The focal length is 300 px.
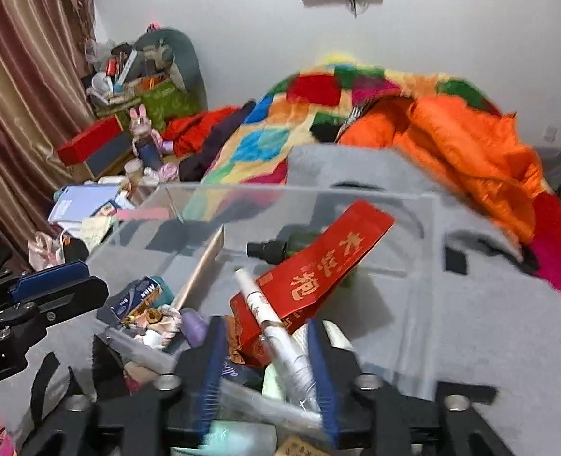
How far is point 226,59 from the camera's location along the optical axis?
1647 millimetres

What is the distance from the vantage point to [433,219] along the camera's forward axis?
0.172 meters

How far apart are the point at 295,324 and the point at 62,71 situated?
2127 mm

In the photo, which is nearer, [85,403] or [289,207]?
[85,403]

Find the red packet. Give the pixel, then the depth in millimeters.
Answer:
(318, 270), 190 millimeters

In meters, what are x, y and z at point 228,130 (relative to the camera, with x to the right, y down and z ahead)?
(-0.171, -0.331, 0.965)

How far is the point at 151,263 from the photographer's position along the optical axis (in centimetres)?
28.1

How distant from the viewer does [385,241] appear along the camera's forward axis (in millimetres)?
226

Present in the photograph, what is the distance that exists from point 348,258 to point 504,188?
0.318m

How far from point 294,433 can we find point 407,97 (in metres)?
0.485

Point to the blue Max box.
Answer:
(136, 297)

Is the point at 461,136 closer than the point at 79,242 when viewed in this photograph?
Yes

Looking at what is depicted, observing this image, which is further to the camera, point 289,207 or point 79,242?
point 79,242

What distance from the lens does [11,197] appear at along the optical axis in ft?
4.075

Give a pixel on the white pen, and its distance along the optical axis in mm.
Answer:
(269,323), 164 mm

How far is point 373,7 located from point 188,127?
1141mm

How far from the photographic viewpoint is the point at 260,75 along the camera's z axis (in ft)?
5.506

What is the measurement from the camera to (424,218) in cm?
20.1

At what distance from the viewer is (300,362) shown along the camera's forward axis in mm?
139

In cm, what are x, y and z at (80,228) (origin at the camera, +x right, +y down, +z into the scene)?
(-59.8, -1.0, 75.6)

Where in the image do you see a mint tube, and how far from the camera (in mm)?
(236, 439), 144 mm
